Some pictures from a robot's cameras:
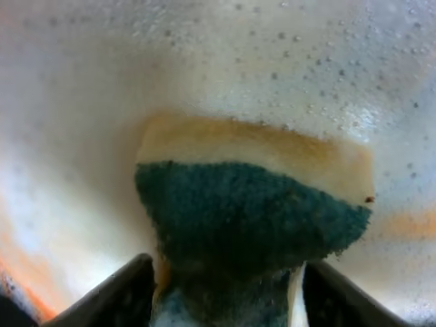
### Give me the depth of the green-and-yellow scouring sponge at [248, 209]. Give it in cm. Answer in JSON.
{"result_cm": 7.3}

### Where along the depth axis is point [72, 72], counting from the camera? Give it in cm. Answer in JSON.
{"result_cm": 8.1}

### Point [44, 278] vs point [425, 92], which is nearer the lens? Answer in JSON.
{"result": "point [425, 92]"}

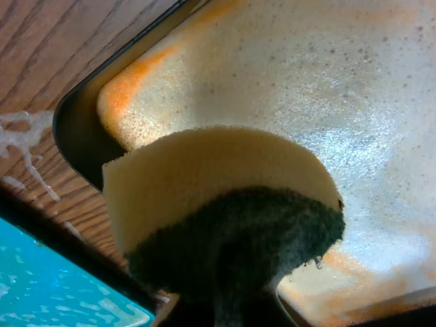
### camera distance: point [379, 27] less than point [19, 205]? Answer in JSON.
{"result": true}

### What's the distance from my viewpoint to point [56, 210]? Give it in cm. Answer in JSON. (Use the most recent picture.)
{"result_cm": 20.4}

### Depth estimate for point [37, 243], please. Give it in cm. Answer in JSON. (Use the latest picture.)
{"result_cm": 21.3}

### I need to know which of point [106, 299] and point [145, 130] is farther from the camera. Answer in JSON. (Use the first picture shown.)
{"result": "point [145, 130]"}

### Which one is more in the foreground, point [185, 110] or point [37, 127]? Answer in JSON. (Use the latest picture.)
{"result": "point [185, 110]"}

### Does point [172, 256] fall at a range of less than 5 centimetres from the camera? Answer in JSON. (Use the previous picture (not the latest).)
{"result": false}

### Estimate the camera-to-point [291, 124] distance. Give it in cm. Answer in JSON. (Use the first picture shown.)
{"result_cm": 7.9}

